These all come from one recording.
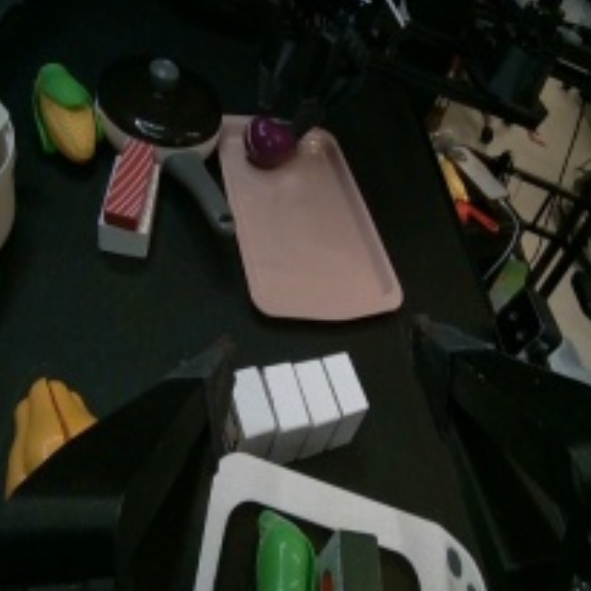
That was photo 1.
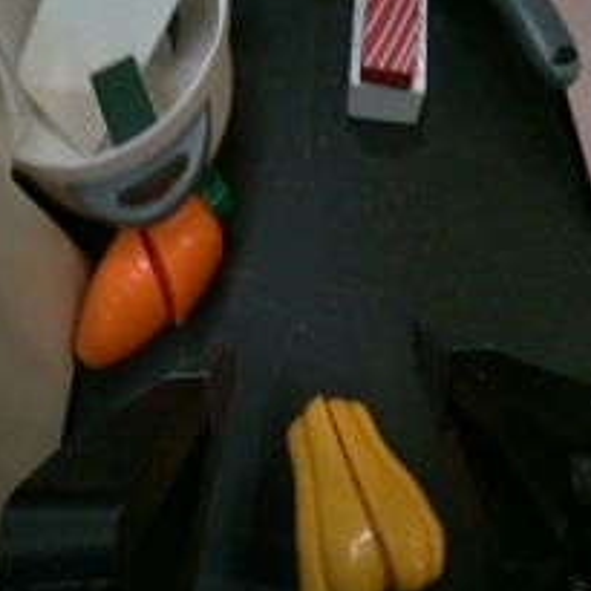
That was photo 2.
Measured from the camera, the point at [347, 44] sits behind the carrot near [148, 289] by 49 mm.
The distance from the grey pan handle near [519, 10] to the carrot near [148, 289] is 197 mm.
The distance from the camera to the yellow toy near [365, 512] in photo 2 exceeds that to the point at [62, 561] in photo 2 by 78 mm.
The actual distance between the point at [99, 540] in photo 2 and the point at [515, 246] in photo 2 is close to 202 mm.
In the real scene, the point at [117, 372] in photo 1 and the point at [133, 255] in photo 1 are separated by 81 mm, point to point.
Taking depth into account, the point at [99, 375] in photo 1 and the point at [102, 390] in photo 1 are 8 mm apart.
